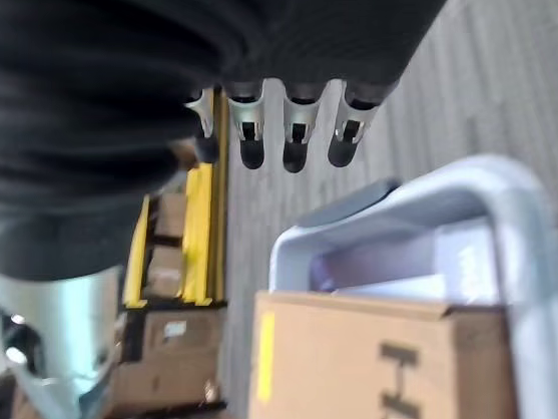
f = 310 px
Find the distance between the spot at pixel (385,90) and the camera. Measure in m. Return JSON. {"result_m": 0.117}
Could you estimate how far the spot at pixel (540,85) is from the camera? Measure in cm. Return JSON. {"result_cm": 68.2}
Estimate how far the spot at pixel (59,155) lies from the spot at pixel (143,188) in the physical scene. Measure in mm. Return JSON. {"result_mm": 23}
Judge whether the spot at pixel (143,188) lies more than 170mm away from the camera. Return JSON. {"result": false}
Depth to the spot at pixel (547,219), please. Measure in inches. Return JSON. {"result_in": 9.3}
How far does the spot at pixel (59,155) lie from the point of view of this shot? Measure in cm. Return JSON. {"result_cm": 6.7}
